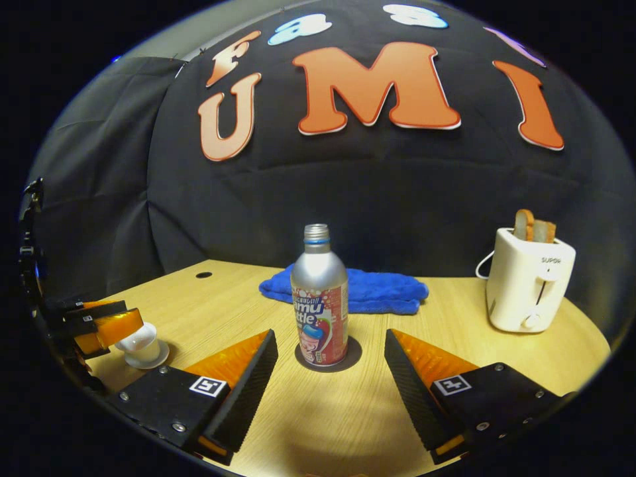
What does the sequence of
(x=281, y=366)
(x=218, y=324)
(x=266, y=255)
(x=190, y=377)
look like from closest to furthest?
(x=190, y=377) → (x=281, y=366) → (x=218, y=324) → (x=266, y=255)

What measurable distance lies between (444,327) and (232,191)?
602 millimetres

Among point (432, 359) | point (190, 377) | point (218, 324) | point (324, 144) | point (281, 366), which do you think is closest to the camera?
point (190, 377)

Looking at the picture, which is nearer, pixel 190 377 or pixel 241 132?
pixel 190 377

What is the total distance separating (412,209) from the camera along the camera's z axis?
419 mm

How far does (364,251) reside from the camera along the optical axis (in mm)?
496

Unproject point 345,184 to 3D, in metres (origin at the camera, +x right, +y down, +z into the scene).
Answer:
(0.060, -0.137, 0.456)

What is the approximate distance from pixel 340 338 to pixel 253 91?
67.3 centimetres

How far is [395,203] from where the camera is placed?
16.87 inches

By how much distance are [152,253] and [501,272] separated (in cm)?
100.5

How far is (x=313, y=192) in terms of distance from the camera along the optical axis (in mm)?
492

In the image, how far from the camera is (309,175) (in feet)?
1.575

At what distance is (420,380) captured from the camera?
0.070 metres

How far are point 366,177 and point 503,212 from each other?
1.088 ft

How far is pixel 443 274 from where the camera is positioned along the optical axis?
1.490 ft

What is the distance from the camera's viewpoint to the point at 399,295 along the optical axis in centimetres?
34.7

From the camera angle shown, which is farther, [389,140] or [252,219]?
[252,219]

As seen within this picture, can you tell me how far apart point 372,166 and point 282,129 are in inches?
9.54

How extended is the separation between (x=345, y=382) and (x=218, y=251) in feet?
1.962

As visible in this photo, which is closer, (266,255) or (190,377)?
(190,377)

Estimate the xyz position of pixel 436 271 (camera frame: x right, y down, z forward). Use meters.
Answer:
(0.290, 0.090, 0.458)

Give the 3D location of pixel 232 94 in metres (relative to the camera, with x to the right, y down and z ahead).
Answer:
(-0.266, -0.496, 0.460)

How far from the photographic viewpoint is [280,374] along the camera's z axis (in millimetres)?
209
